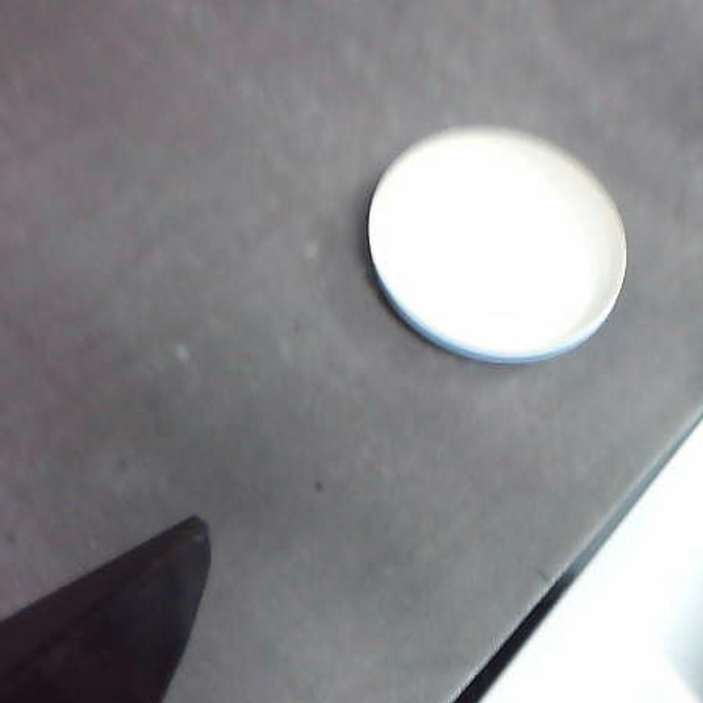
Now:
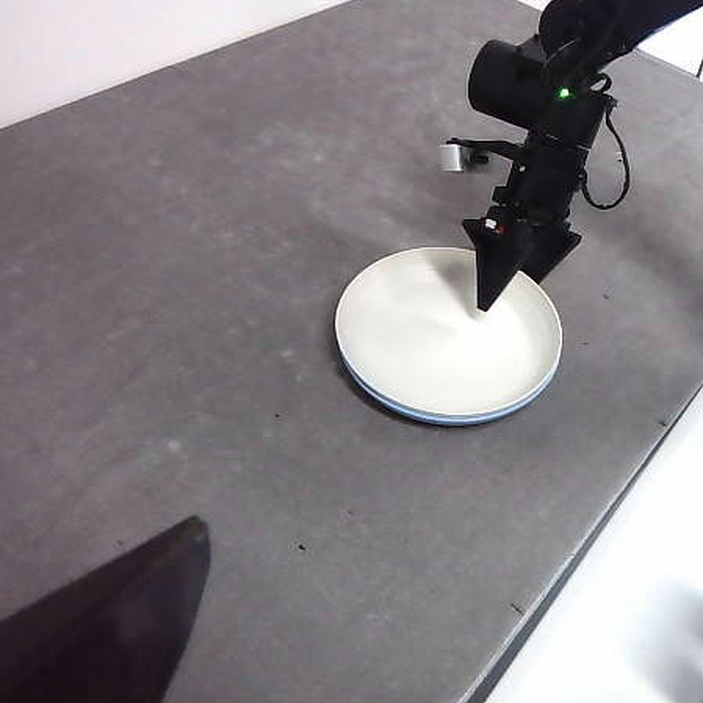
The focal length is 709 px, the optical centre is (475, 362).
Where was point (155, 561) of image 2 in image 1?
on the gripper
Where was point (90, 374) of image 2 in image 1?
[86, 256]
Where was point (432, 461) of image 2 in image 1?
[466, 398]
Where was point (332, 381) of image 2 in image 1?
[360, 290]
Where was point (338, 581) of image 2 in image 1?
[356, 528]
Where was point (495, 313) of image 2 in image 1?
[554, 221]
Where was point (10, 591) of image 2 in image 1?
[1, 508]
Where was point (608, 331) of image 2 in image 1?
[675, 256]
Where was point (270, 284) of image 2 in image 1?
[294, 158]
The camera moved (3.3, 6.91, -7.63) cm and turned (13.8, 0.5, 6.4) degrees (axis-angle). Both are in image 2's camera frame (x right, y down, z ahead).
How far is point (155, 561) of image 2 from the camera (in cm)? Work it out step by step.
Match in image 1: it moves with the camera, so can't triangulate
Estimated depth ≈ 10.5 cm
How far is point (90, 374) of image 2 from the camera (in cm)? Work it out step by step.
Match in image 1: (86, 256)
Lens distortion: small
With the camera's turn undone = (86, 256) rotated by (-13.8, -0.5, -6.4) degrees = (78, 472)
Shift in y = 472 - 374 = 98 px
Pixels from centre = 472 - 362 = 110 px
Depth = (focal length · move down - pixels from centre · move ahead) / shift = (709 · 6.91 - 110 · (-7.63)) / 98 = (4899.19 - (-839.3)) / 98 = 5738.49 / 98 = 58.6 cm
